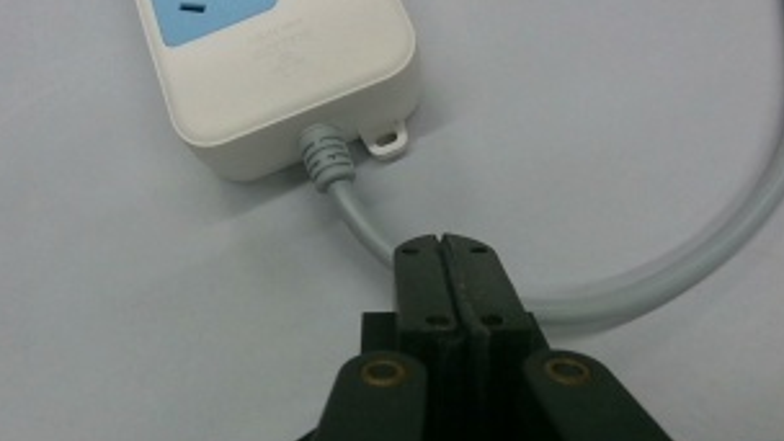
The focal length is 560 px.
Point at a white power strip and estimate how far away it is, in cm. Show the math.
Position in the image: (279, 29)
Edge pixels: (155, 61), (409, 20)
Apparent size = √((409 - 155)² + (61 - 20)²) = 257 px
Actual size ≈ 7.2 cm
Depth = focal length · actual size / apparent size = 560 · 7.2 / 257 = 15.7 cm
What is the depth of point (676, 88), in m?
0.17
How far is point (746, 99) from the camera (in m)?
0.17
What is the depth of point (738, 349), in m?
0.15
